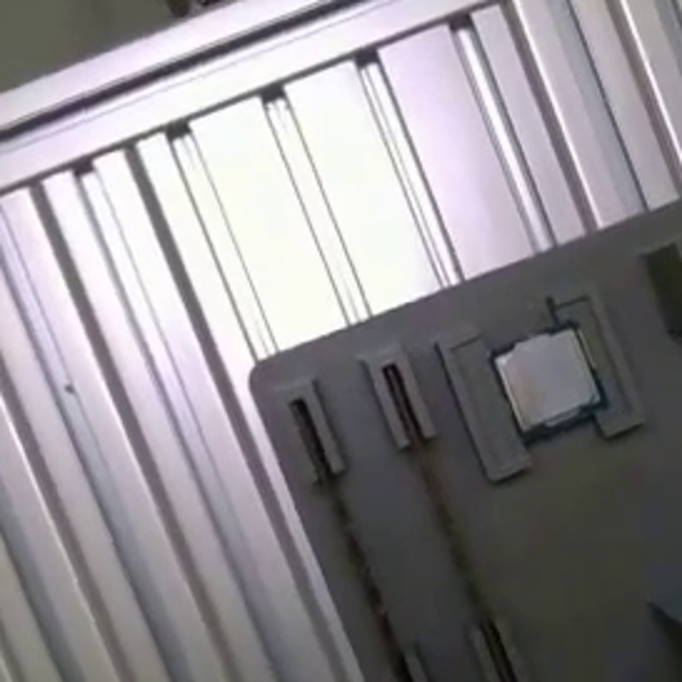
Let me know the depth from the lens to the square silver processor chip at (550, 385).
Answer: About 37.1 centimetres.
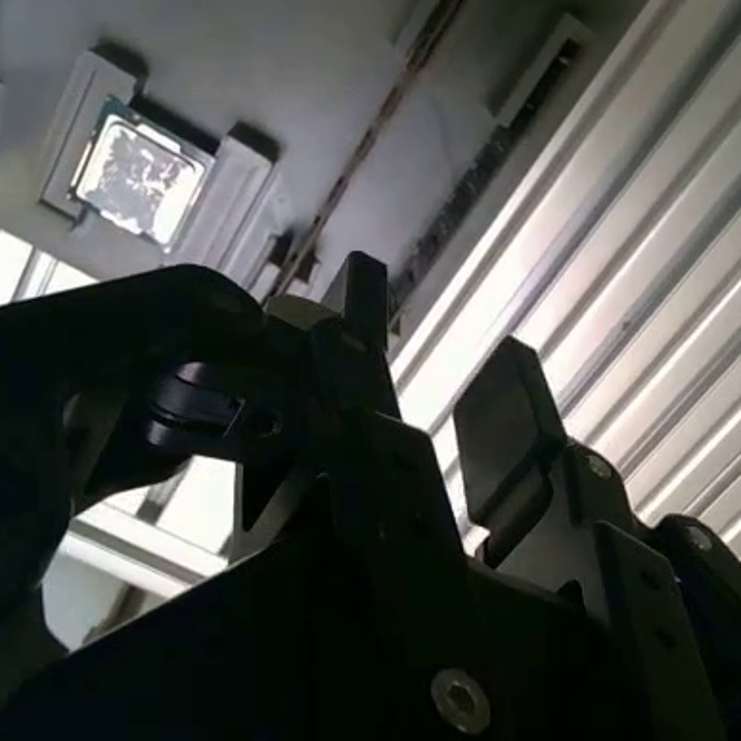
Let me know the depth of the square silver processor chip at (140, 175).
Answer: About 23.8 centimetres.
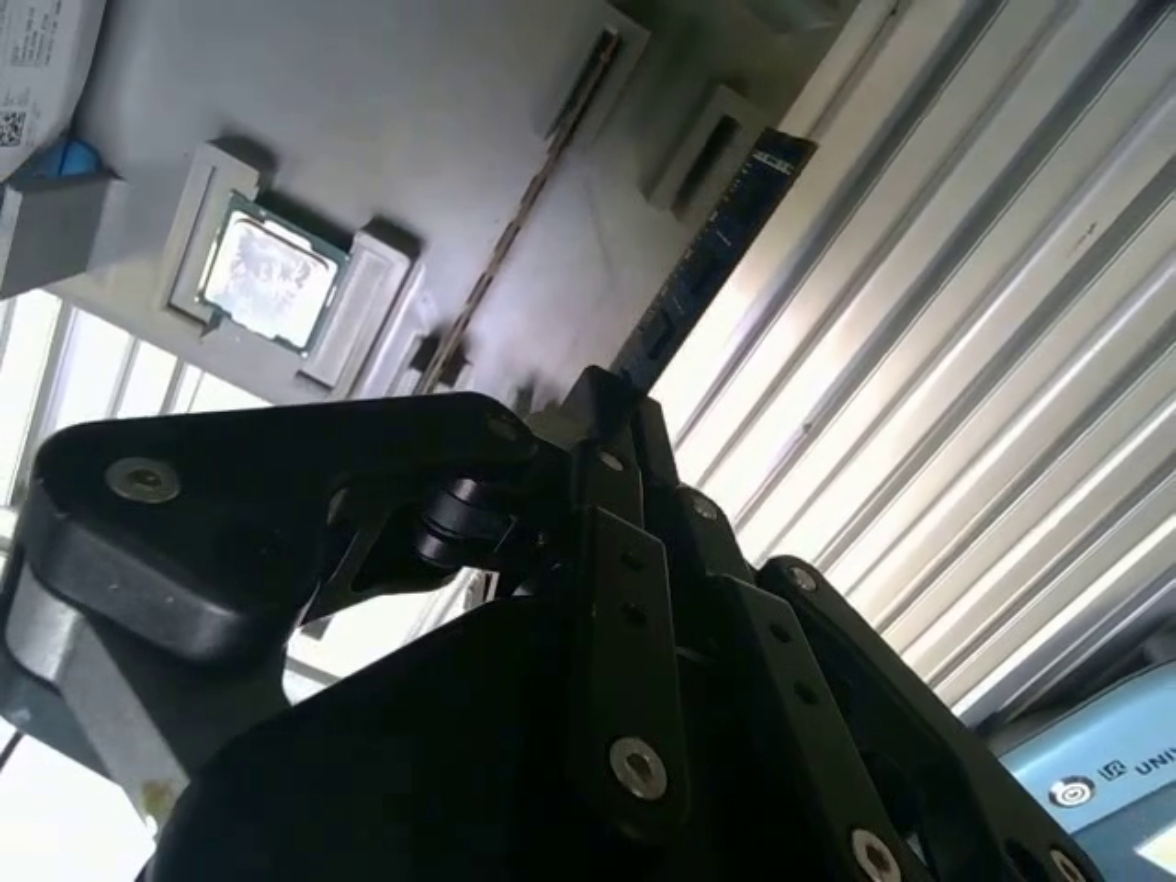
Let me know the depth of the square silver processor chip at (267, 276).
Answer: About 21.2 centimetres.
